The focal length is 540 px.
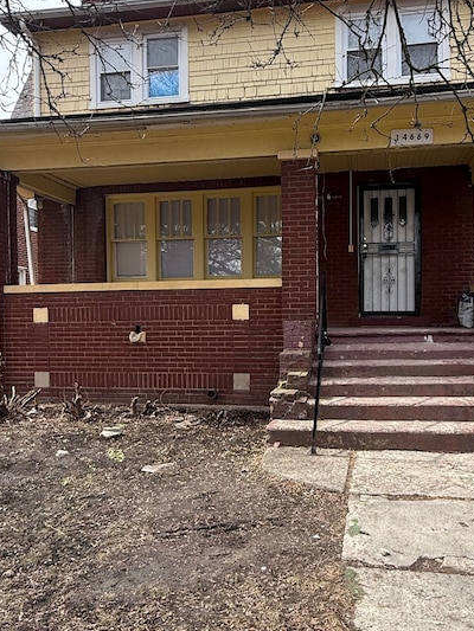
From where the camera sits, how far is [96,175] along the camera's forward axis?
29.0 ft

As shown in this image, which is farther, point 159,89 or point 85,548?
point 159,89

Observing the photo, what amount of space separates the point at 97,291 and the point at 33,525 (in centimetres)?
471

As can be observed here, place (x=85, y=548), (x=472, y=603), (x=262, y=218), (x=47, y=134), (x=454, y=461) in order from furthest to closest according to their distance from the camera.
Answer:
(x=262, y=218)
(x=47, y=134)
(x=454, y=461)
(x=85, y=548)
(x=472, y=603)

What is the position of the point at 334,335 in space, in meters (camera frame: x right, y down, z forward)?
(1.32, 0.27, 7.09)

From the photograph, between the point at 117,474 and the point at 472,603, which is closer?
the point at 472,603

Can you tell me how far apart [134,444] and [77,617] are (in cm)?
329

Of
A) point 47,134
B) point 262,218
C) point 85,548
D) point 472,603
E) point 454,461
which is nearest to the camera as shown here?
point 472,603

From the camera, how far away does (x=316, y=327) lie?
6755 mm

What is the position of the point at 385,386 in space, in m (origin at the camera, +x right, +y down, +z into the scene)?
(1.67, 0.80, 5.86)

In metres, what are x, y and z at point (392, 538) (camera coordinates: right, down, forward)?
(0.94, 1.34, 3.11)

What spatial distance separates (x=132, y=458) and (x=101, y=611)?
2.73 m

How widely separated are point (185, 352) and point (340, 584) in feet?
16.8

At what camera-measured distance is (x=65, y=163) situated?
7.78m

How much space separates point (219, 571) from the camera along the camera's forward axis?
110 inches

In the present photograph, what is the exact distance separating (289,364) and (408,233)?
381 centimetres

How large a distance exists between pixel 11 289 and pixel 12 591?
6098mm

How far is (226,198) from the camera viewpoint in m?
9.24

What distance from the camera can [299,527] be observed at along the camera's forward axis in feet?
11.0

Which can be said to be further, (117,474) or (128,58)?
(128,58)

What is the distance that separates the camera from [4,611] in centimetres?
251

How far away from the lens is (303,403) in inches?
228

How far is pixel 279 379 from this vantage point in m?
6.94
